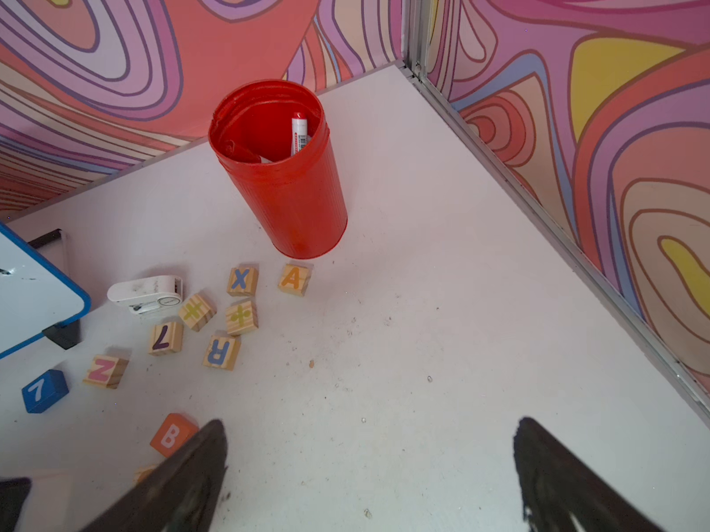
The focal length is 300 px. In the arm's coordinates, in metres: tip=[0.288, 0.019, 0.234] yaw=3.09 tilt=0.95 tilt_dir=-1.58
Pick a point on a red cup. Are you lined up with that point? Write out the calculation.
Red cup: at (291, 189)
Spot straight below the gripper: (386, 434)
Gap right in the picture ≈ -0.085 m
Gap up in the picture ≈ 0.190 m
Picture right, in the arm's axes = (cos(yaw), sin(yaw)) = (cos(3.09), sin(3.09)) = (-0.999, 0.052)
Picture up, in the arm's axes = (-sin(yaw), cos(yaw)) = (-0.052, -0.999)
Move = gap right × picture right + gap up × picture up = -0.085 × (-0.999, 0.052) + 0.190 × (-0.052, -0.999) = (0.075, -0.194) m
Goal = tip + move = (0.288, 0.019) + (0.075, -0.194) = (0.363, -0.175) m
Length of the move = √(0.075² + (-0.194)²) = 0.208 m
Lined up (within 0.02 m)? 0.208 ≥ 0.02, so no
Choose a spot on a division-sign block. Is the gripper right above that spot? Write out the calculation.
Division-sign block: at (105, 372)
Spot straight below the gripper: (386, 434)
Gap right in the picture ≈ -0.305 m
Gap up in the picture ≈ 0.053 m
Picture right, in the arm's axes = (cos(yaw), sin(yaw)) = (cos(3.09), sin(3.09)) = (-0.999, 0.052)
Picture up, in the arm's axes = (-sin(yaw), cos(yaw)) = (-0.052, -0.999)
Move = gap right × picture right + gap up × picture up = -0.305 × (-0.999, 0.052) + 0.053 × (-0.052, -0.999) = (0.302, -0.069) m
Goal = tip + move = (0.288, 0.019) + (0.302, -0.069) = (0.590, -0.050) m
Length of the move = √(0.302² + (-0.069)²) = 0.310 m
Lined up (within 0.02 m)? 0.310 ≥ 0.02, so no
